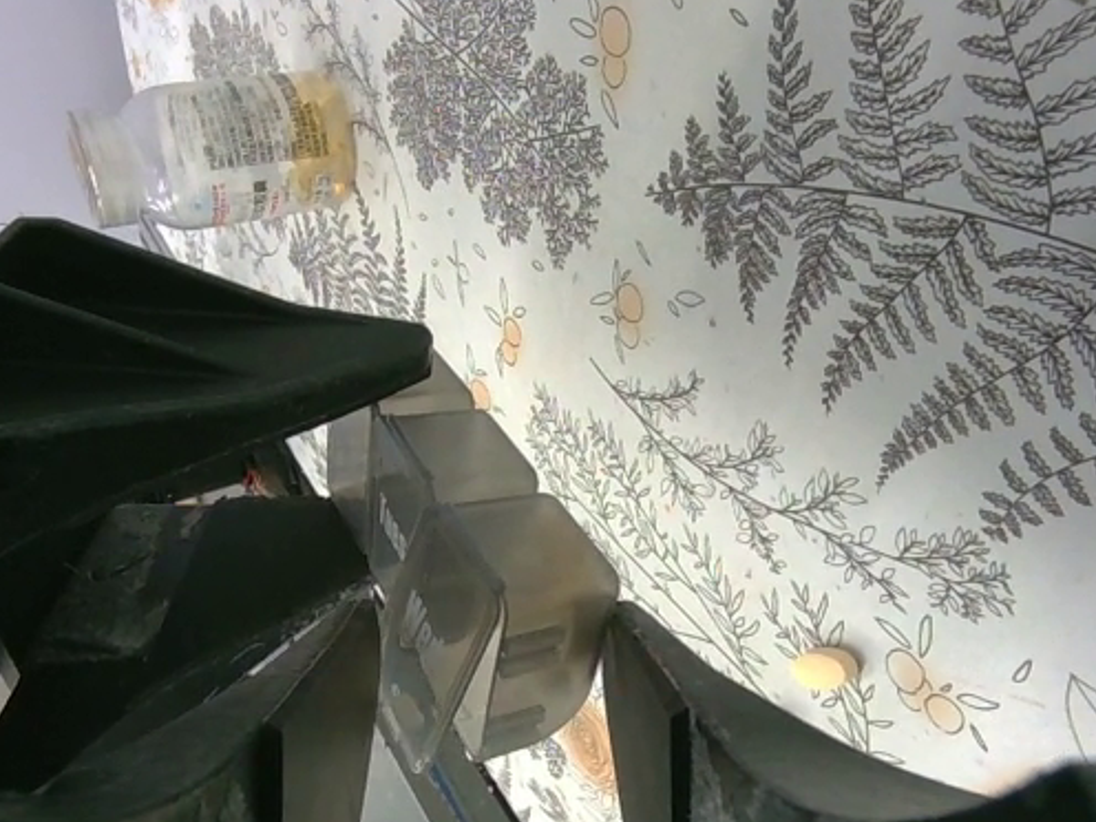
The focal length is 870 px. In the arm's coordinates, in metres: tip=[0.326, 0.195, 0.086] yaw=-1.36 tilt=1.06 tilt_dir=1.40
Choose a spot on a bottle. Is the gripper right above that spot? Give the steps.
Bottle: at (257, 146)
Where the gripper would land: (484, 623)
Error right in the image ≈ -0.227 m
Error up in the image ≈ 0.049 m
Image right, in the arm's axes = (cos(yaw), sin(yaw)) = (cos(-1.36), sin(-1.36)) = (0.209, -0.978)
Image up, in the arm's axes = (-sin(yaw), cos(yaw)) = (0.978, 0.209)
Move = error right * image right + error up * image up = -0.227 * (0.209, -0.978) + 0.049 * (0.978, 0.209) = (0.000, 0.232) m
Goal = tip + move = (0.326, 0.195) + (0.000, 0.232) = (0.326, 0.427) m
Length of the move = sqrt(0.000^2 + 0.232^2) = 0.232 m
Lined up (within 0.02 m)? 0.232 >= 0.02, so no
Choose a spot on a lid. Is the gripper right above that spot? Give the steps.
Lid: at (100, 146)
Where the gripper would land: (484, 623)
Error right in the image ≈ -0.233 m
Error up in the image ≈ 0.052 m
Image right, in the arm's axes = (cos(yaw), sin(yaw)) = (cos(-1.36), sin(-1.36)) = (0.209, -0.978)
Image up, in the arm's axes = (-sin(yaw), cos(yaw)) = (0.978, 0.209)
Move = error right * image right + error up * image up = -0.233 * (0.209, -0.978) + 0.052 * (0.978, 0.209) = (0.002, 0.239) m
Goal = tip + move = (0.326, 0.195) + (0.002, 0.239) = (0.328, 0.434) m
Length of the move = sqrt(0.002^2 + 0.239^2) = 0.239 m
Lined up (within 0.02 m)? 0.239 >= 0.02, so no
